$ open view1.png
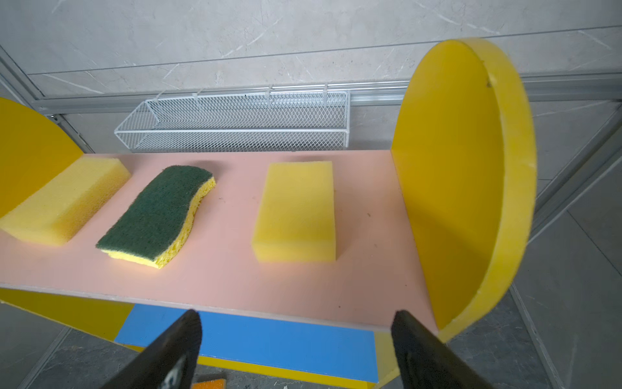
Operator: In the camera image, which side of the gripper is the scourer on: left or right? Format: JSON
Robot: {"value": "left"}
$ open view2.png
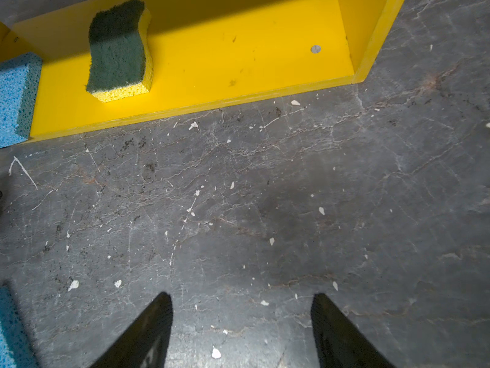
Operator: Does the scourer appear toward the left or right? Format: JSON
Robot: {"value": "left"}
